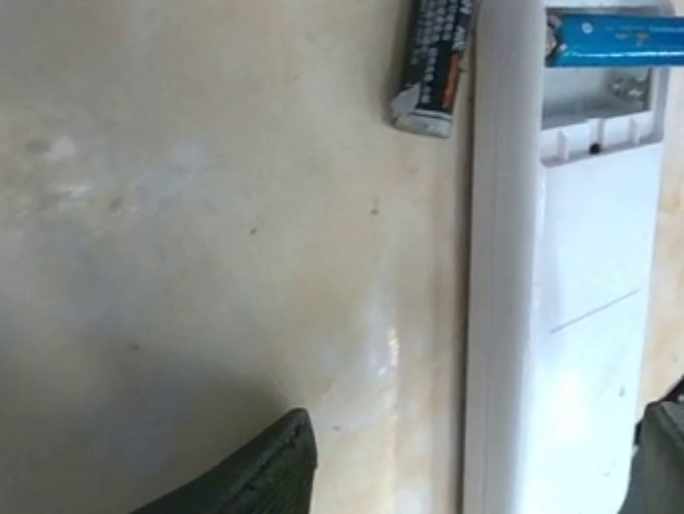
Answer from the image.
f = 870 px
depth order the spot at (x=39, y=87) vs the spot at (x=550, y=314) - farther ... the spot at (x=550, y=314)
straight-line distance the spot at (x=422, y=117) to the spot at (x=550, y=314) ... 2.0 inches
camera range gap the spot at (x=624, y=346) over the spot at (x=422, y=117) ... 1.9 inches
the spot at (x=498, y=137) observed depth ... 6.3 inches
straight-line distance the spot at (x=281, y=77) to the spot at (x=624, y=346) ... 4.2 inches
